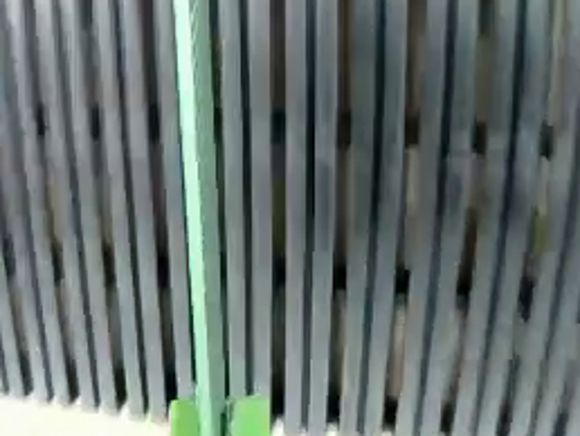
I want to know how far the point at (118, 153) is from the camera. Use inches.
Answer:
7.9 inches.
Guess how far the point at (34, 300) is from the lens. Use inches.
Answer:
8.7 inches.
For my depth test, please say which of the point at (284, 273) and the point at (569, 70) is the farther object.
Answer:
The point at (284, 273).
